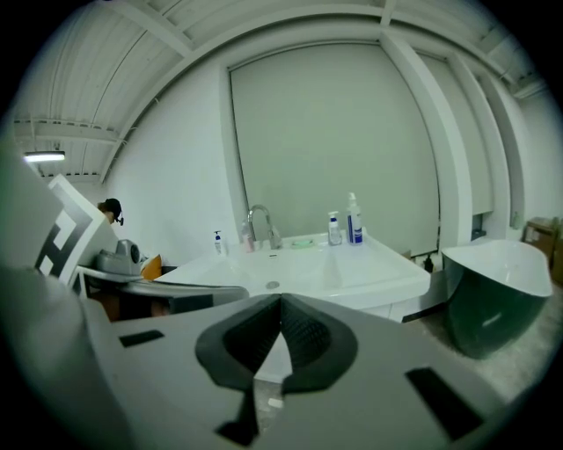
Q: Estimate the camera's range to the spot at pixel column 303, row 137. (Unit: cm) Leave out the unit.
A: 82.7
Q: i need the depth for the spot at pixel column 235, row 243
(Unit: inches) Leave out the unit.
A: 33.7
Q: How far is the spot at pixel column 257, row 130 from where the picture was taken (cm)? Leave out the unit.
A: 87.6
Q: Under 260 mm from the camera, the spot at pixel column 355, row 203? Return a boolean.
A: False
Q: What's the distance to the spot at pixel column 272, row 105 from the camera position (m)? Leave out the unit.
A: 0.818
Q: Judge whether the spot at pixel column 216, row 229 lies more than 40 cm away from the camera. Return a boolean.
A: True
